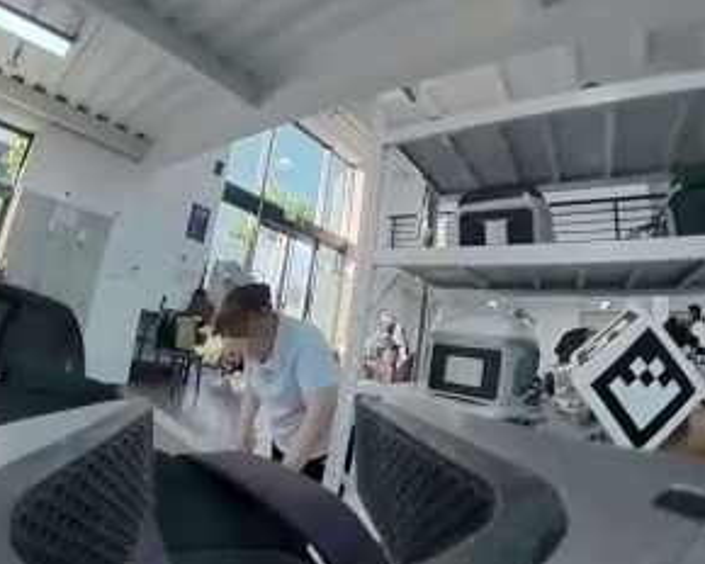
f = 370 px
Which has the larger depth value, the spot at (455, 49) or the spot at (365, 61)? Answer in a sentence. Of the spot at (455, 49) and the spot at (365, 61), the more remote from the camera is the spot at (365, 61).
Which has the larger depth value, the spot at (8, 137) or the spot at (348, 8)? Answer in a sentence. Of the spot at (8, 137) and the spot at (348, 8), the more remote from the camera is the spot at (8, 137).
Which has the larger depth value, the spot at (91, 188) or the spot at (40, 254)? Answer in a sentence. Of the spot at (91, 188) and the spot at (40, 254), the more remote from the camera is the spot at (91, 188).
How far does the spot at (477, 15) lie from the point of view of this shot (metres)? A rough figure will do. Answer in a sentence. Looking through the camera, the spot at (477, 15) is about 1.7 m away.
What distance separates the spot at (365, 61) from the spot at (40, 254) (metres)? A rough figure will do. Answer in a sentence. The distance separating the spot at (365, 61) and the spot at (40, 254) is roughly 3.1 m.
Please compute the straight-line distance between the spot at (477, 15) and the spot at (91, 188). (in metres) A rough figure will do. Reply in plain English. Straight-line distance, the spot at (477, 15) to the spot at (91, 188): 3.8 m.
